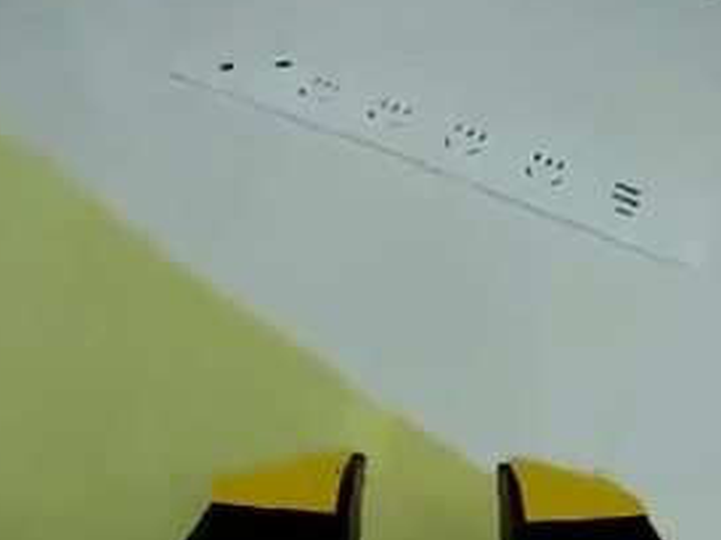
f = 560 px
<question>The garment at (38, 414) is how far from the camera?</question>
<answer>In camera coordinates, the garment at (38, 414) has a depth of 148mm.</answer>
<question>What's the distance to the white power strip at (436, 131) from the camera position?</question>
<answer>The z-distance from the camera to the white power strip at (436, 131) is 271mm.</answer>
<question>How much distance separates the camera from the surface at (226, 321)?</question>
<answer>The surface at (226, 321) appears at a camera distance of 183mm.</answer>
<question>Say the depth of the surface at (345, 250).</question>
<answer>Looking through the camera, the surface at (345, 250) is about 213mm away.</answer>
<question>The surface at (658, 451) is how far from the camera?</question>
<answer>The surface at (658, 451) has a depth from the camera of 159mm.</answer>
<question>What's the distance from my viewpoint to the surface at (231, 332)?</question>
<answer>The distance between the lens and the surface at (231, 332) is 181mm.</answer>
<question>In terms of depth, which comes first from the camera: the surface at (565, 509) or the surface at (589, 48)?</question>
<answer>In the comparison between the surface at (565, 509) and the surface at (589, 48), the closer to the camera is the surface at (565, 509).</answer>
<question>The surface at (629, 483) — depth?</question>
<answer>Looking through the camera, the surface at (629, 483) is about 152mm away.</answer>
